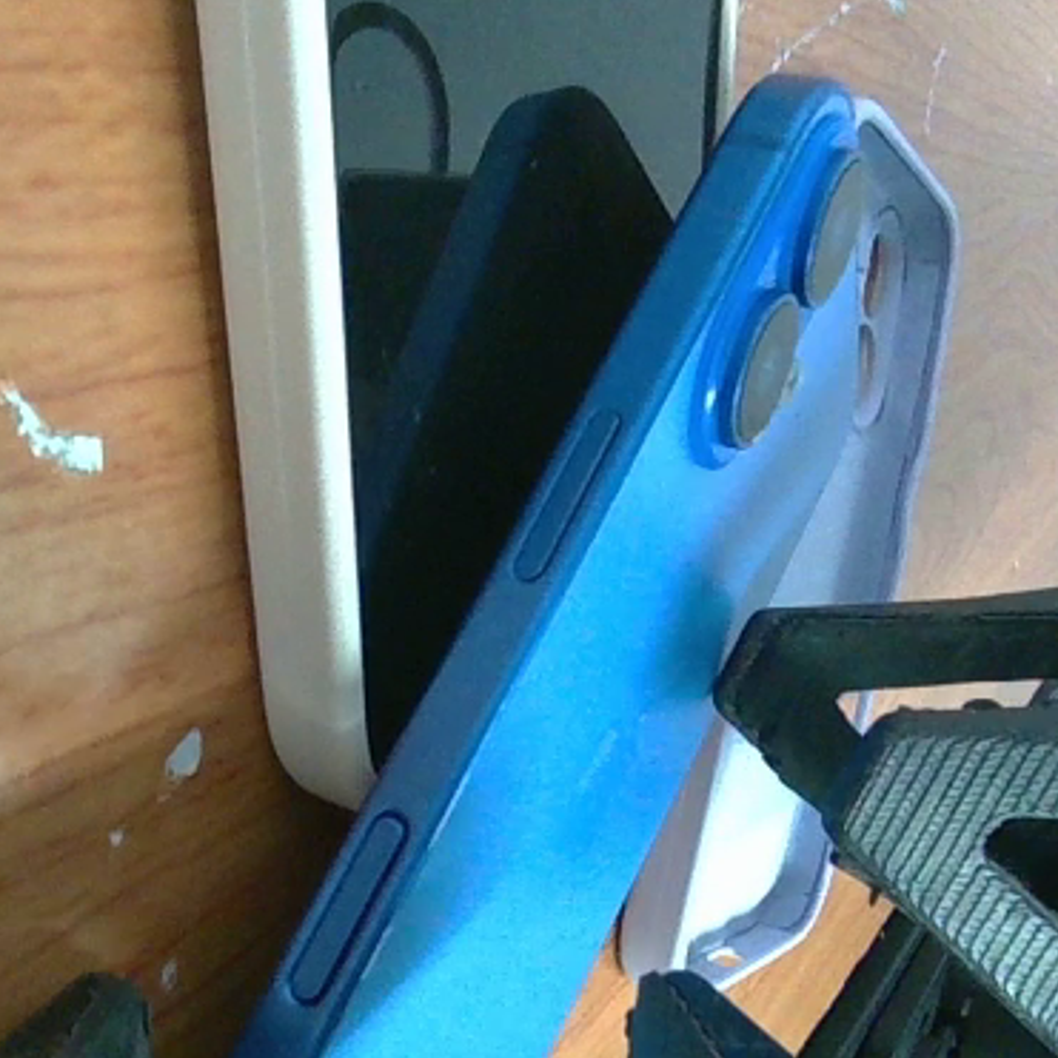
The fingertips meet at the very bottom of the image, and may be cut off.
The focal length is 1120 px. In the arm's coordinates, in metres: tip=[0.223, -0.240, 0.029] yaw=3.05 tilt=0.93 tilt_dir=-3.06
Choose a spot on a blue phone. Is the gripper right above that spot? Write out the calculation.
Blue phone: at (611, 720)
Where the gripper would land: (365, 1031)
Error right in the picture: about 0.039 m
Error up in the picture: about 0.018 m
Picture right, in the arm's axes = (cos(yaw), sin(yaw)) = (cos(3.05), sin(3.05)) = (-0.996, 0.091)
Picture up, in the arm's axes = (-sin(yaw), cos(yaw)) = (-0.091, -0.996)
Move = error right * picture right + error up * picture up = 0.039 * (-0.996, 0.091) + 0.018 * (-0.091, -0.996) = (-0.040, -0.014) m
Target = tip + move = (0.223, -0.240) + (-0.040, -0.014) = (0.183, -0.254) m
Distance to move = sqrt((-0.040)^2 + (-0.014)^2) = 0.042 m
Lined up (within 0.02 m)? 0.042 >= 0.02, so no
